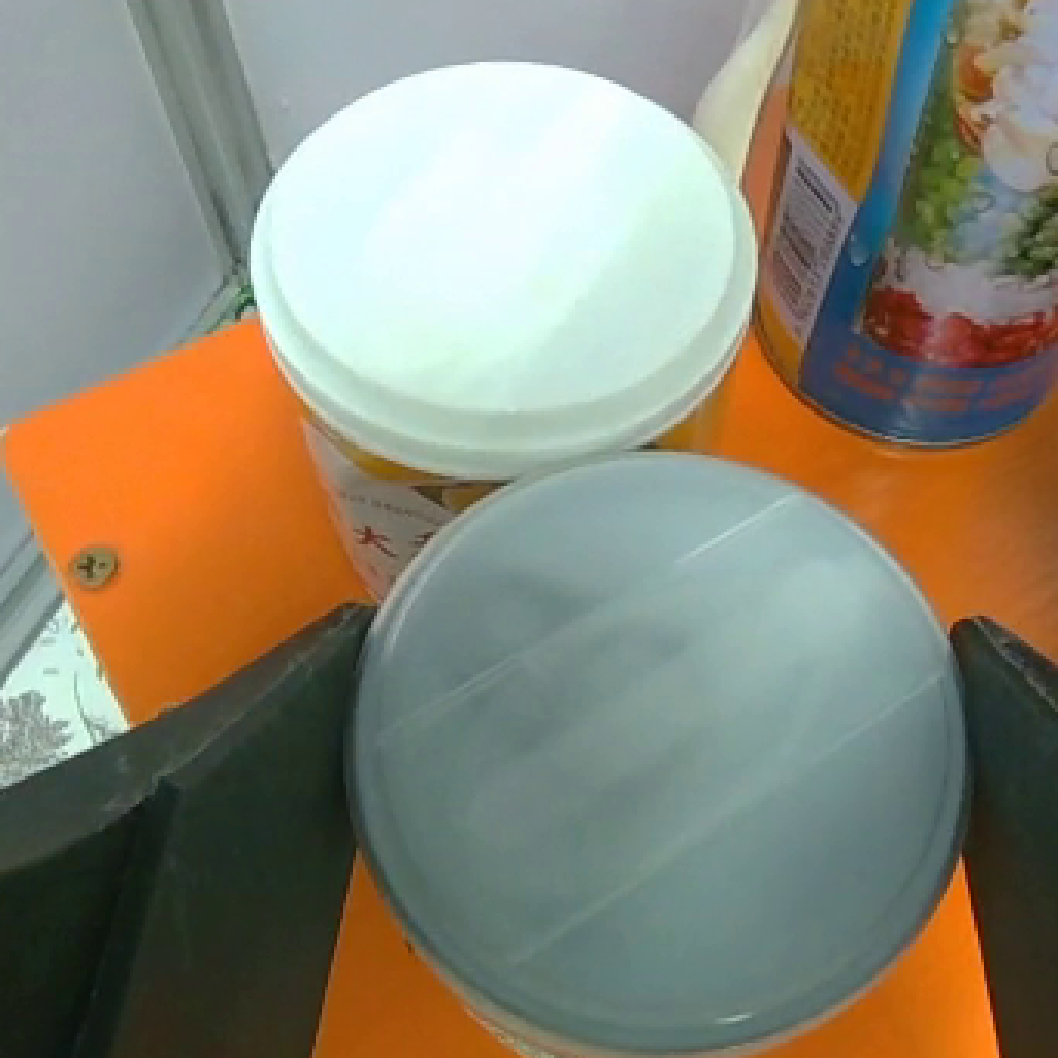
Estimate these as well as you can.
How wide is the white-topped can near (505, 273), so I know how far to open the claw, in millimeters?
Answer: approximately 65 mm
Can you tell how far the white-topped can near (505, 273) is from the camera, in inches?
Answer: approximately 6.0 in
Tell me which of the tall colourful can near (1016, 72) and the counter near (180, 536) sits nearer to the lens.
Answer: the tall colourful can
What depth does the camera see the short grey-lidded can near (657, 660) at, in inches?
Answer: approximately 5.2 in
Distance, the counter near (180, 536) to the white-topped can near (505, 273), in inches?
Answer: approximately 3.7 in
